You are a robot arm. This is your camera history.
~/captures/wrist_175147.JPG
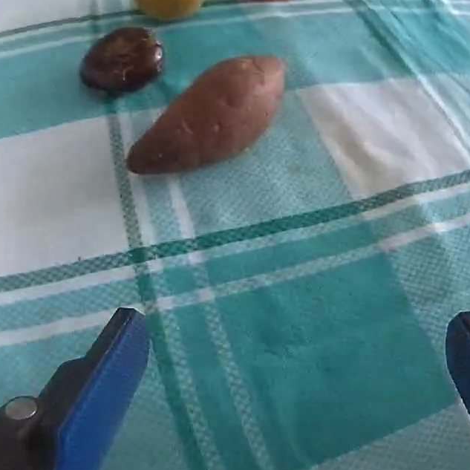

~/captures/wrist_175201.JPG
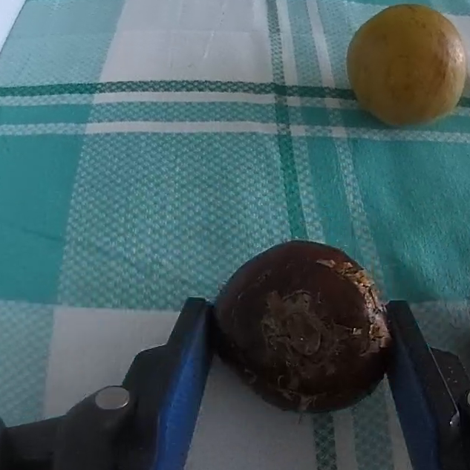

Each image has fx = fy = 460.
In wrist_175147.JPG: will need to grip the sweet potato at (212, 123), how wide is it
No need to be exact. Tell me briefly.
About 36 millimetres across.
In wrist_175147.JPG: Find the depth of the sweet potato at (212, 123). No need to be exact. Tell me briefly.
Looks like 182 millimetres.
